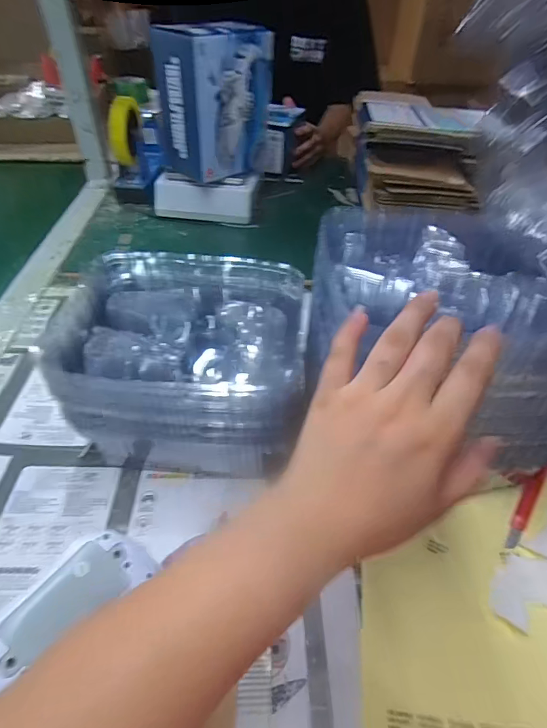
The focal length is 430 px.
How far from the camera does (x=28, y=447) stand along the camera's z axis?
42.2 centimetres

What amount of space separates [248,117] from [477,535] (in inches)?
27.15

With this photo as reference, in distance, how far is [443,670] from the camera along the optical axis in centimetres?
30.3

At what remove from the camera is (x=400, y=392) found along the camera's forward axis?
0.197 metres

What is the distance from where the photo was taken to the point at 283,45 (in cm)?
112.0

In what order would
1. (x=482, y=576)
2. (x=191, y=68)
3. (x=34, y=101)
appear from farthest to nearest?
(x=34, y=101) > (x=191, y=68) > (x=482, y=576)

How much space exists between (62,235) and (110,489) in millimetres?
528

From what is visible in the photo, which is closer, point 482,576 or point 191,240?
point 482,576

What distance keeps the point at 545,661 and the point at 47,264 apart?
746 millimetres

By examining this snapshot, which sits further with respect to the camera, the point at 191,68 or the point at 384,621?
the point at 191,68

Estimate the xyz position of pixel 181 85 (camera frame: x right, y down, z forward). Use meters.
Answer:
(-0.139, -0.423, 0.654)

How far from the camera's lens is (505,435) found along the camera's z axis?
0.327m

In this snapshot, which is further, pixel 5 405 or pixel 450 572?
pixel 5 405

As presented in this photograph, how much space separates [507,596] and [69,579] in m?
0.326

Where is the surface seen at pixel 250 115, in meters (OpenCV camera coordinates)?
(-0.039, -0.413, 0.717)

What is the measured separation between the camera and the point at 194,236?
2.474 feet

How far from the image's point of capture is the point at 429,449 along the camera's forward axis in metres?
0.189

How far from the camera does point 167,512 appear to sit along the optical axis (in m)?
0.384

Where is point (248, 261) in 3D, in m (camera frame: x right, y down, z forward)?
(-0.024, -0.101, 0.423)

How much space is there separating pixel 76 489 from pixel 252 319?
22.4cm

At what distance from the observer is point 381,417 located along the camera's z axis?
0.195m

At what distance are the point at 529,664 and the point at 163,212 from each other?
794 mm

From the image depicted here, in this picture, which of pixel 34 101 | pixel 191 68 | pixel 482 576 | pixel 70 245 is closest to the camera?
pixel 482 576
